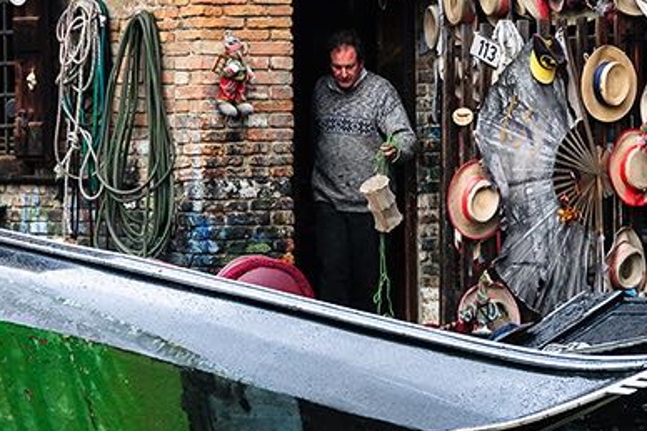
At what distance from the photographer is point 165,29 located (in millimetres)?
17565

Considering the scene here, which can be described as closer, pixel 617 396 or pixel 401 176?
pixel 617 396

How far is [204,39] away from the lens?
17.4 m

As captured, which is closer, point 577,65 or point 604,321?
point 604,321

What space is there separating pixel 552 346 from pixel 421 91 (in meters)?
6.49

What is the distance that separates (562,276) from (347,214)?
181 centimetres

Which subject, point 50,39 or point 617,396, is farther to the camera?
point 50,39

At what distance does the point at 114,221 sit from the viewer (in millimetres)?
17842

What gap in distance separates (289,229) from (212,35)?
1289 mm

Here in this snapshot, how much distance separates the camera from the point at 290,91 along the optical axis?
1752cm

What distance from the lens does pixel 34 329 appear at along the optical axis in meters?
10.4

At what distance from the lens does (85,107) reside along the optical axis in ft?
59.0

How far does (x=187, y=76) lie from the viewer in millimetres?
17414

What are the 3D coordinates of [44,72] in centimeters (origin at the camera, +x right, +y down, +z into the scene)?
(-180, -92, 1824)

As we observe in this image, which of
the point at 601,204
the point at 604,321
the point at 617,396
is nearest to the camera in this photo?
the point at 617,396

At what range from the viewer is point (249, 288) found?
34.1ft

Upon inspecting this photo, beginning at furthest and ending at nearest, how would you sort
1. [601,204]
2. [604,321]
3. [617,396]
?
[601,204] > [604,321] > [617,396]

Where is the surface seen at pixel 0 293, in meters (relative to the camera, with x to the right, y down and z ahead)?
(-1.22, 0.29, 10.67)

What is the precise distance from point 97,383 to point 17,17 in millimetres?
8445

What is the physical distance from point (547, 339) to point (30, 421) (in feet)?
8.47

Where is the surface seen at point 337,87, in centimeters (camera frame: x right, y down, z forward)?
(9, -82, 1792)

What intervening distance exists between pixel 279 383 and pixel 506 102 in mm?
7262

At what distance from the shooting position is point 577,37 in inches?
657
